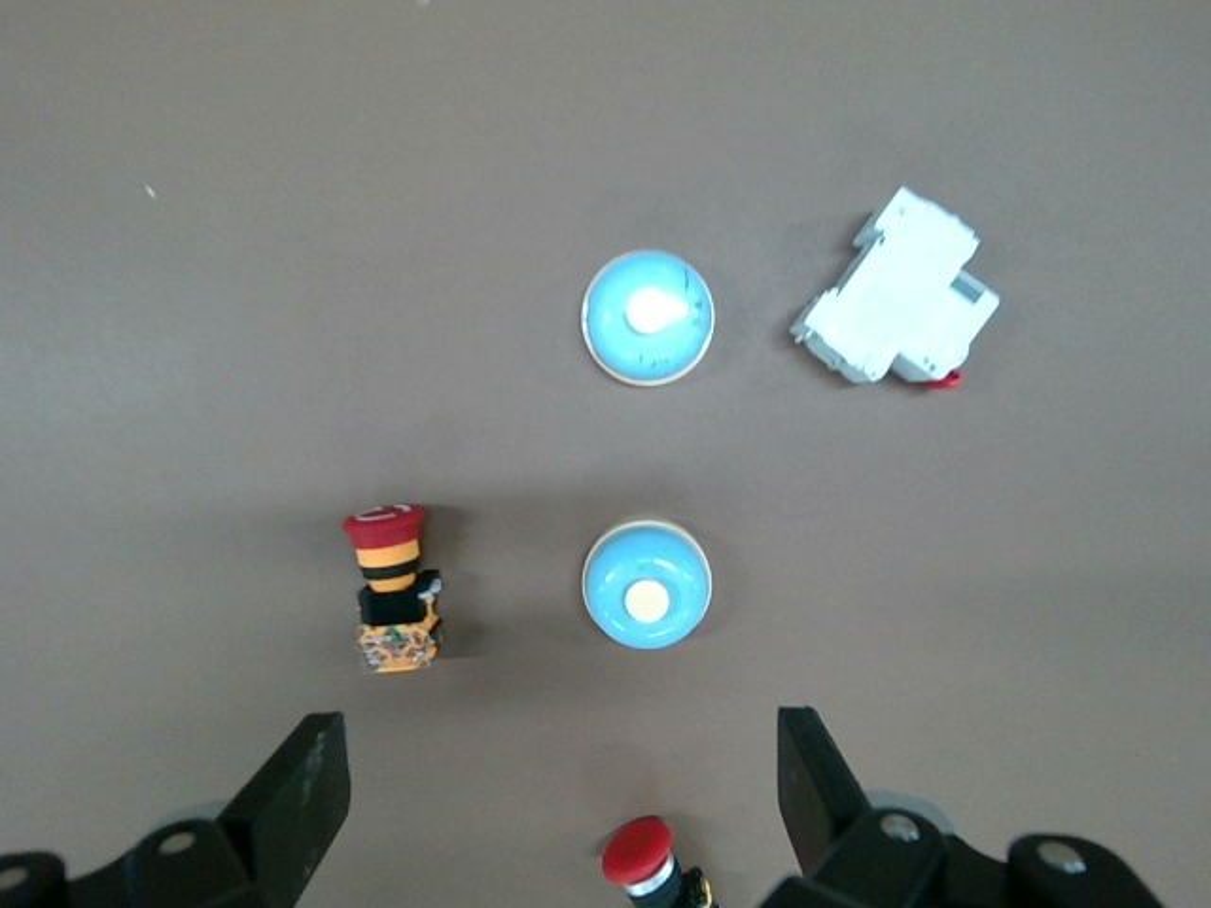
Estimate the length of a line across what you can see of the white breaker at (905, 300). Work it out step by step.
Real span ≈ 6.2 cm
Endpoints: (853, 263), (967, 344)
Apparent span = √((967 - 853)² + (344 - 263)²) = 140 px
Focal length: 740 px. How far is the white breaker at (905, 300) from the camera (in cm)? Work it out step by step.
Distance from the camera = focal length × real span / apparent span = 740 × 6.2 / 140 = 32.8 cm
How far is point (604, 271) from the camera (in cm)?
33.9
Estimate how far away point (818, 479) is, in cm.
36.4
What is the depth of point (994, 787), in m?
0.370
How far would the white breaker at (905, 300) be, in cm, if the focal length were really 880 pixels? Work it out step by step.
Distance from the camera = focal length × real span / apparent span = 880 × 6.2 / 140 = 39.0 cm
